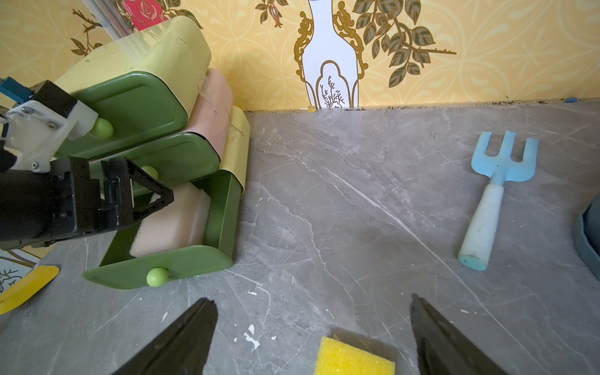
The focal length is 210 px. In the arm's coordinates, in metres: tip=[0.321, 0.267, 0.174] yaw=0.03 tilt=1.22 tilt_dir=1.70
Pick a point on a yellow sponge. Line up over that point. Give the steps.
Yellow sponge: pixel (342, 360)
Spot straight below the gripper: (348, 356)
Offset right in the image ≈ -0.006 m
Offset up in the image ≈ -0.003 m
Image right, in the arm's axes = (cos(yaw), sin(yaw)) = (cos(0.03), sin(0.03)) = (1.000, 0.030)
Image up, in the arm's axes = (-sin(yaw), cos(yaw)) = (-0.030, 1.000)
Move = offset right * image right + offset up * image up = -0.006 * (1.000, 0.030) + (-0.003) * (-0.030, 1.000) = (-0.006, -0.003) m
New position = tip + move = (0.321, 0.267) + (-0.006, -0.003) = (0.315, 0.264) m
Distance to move = sqrt((-0.006)^2 + (-0.003)^2) = 0.007 m
Lined up already (within 0.02 m)? 0.007 < 0.02, so yes
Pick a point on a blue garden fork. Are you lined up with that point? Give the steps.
Blue garden fork: pixel (498, 167)
Spot straight below the gripper: (348, 356)
Offset right in the image ≈ 0.214 m
Offset up in the image ≈ 0.178 m
Image right, in the arm's axes = (cos(yaw), sin(yaw)) = (cos(0.03), sin(0.03)) = (1.000, 0.030)
Image up, in the arm's axes = (-sin(yaw), cos(yaw)) = (-0.030, 1.000)
Move = offset right * image right + offset up * image up = 0.214 * (1.000, 0.030) + 0.178 * (-0.030, 1.000) = (0.209, 0.184) m
New position = tip + move = (0.321, 0.267) + (0.209, 0.184) = (0.530, 0.451) m
Distance to move = sqrt(0.209^2 + 0.184^2) = 0.278 m
Lined up (within 0.02 m)? 0.278 >= 0.02, so no
